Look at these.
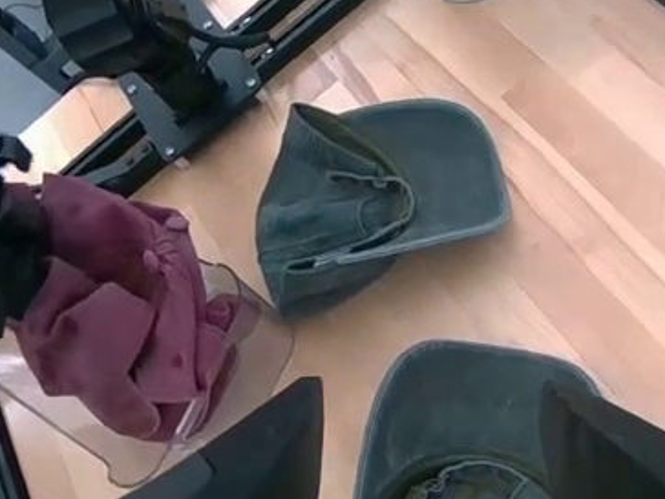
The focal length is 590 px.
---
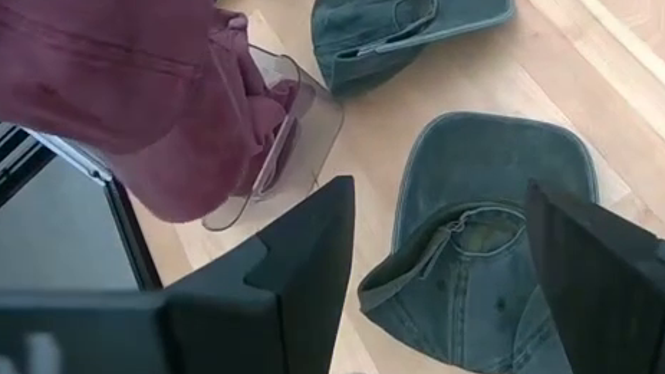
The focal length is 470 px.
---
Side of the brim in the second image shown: right.
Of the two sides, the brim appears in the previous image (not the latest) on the right.
